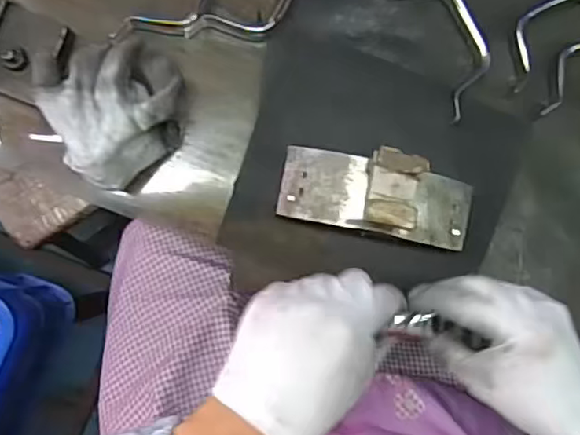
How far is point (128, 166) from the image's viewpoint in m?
0.444

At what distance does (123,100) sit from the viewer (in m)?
0.415

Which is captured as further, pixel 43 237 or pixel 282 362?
pixel 43 237

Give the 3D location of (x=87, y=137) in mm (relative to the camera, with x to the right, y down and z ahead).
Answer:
(-132, -52, 416)

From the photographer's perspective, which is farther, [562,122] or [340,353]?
[562,122]

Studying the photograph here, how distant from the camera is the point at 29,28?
452 millimetres

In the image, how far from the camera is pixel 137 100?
42.0 centimetres

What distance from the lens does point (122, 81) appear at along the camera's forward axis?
416 millimetres

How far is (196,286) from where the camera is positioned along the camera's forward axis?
558mm

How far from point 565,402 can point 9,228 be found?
0.767 meters

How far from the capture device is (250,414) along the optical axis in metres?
0.308

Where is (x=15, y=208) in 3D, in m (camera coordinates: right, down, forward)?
(-0.372, -0.010, 0.869)

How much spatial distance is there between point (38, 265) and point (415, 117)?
96.2 cm

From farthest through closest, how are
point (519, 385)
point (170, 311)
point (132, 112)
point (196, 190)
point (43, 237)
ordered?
point (43, 237)
point (170, 311)
point (196, 190)
point (132, 112)
point (519, 385)

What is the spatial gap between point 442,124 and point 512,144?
2.41 inches

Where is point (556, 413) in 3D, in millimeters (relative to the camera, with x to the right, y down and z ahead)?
(157, 115, 335)

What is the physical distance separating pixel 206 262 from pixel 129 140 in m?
0.179

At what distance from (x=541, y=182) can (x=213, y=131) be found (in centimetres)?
26.7

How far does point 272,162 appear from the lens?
47.1 centimetres

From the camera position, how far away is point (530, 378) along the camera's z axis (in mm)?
335

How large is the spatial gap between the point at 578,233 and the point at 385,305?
0.232 metres

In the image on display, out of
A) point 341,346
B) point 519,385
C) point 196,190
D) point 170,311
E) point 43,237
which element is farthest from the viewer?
point 43,237
